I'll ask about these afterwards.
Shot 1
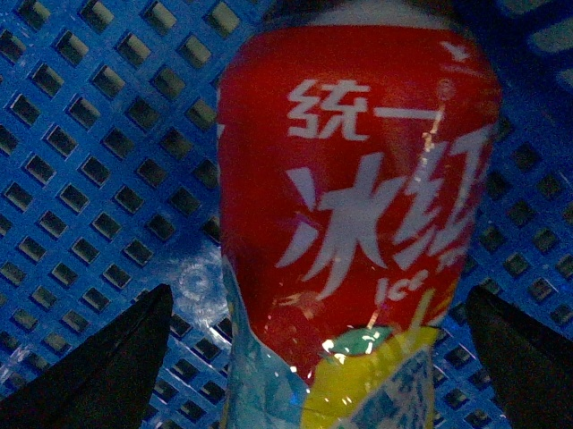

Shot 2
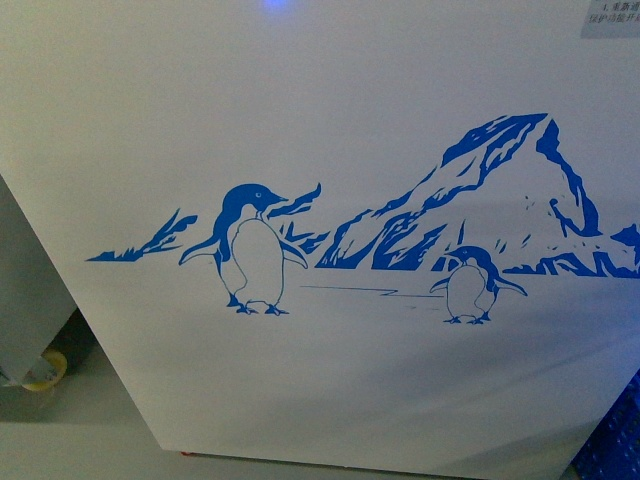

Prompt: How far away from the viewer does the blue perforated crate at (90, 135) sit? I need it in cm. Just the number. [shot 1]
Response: 12

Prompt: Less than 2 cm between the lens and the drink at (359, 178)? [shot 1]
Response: No.

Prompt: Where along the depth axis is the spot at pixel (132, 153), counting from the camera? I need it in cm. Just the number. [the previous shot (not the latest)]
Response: 12

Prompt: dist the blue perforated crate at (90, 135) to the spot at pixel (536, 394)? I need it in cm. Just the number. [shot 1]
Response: 14

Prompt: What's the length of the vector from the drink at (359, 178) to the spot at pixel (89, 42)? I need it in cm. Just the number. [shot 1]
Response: 10

